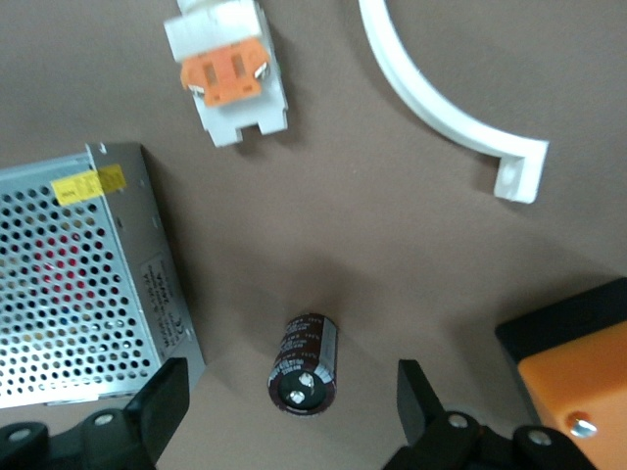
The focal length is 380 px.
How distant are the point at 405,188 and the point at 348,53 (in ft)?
0.216

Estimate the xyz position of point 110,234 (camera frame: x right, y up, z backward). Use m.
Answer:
(-0.085, 0.002, -0.156)

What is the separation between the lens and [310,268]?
0.195m

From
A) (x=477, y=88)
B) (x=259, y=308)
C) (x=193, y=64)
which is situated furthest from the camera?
(x=259, y=308)

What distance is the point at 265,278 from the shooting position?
0.652 ft

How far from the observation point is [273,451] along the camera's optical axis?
23.0cm

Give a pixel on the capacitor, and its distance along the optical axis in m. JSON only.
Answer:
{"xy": [303, 361], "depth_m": 0.160}

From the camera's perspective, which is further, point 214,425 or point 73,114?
point 214,425

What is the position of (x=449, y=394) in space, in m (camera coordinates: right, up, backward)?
(0.073, -0.086, -0.209)

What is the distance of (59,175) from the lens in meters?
0.151

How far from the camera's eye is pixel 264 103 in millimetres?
153

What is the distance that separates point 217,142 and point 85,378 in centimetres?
12.7

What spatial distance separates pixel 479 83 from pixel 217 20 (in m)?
0.112

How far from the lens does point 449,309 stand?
7.71 inches

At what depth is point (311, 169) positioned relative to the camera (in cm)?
18.2

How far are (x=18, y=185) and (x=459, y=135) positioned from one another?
0.596 ft

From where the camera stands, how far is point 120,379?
176mm
